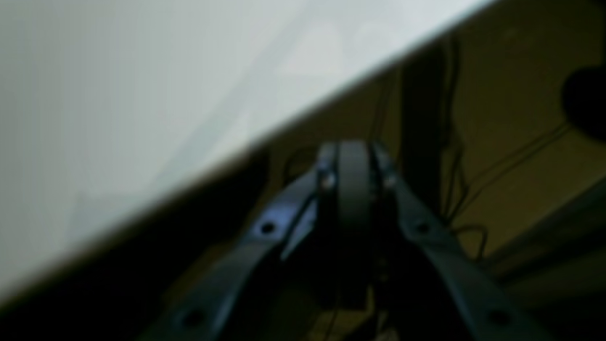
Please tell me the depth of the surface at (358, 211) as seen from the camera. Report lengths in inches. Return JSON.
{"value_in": 3.8}

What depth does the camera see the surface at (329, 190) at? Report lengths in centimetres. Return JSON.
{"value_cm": 10.0}

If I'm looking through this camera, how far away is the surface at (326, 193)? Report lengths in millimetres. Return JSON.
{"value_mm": 99}

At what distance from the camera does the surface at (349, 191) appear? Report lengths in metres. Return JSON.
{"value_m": 0.100}

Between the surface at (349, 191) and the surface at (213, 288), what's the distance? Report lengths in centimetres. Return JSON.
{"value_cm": 4.3}

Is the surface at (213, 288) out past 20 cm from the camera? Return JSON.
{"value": false}

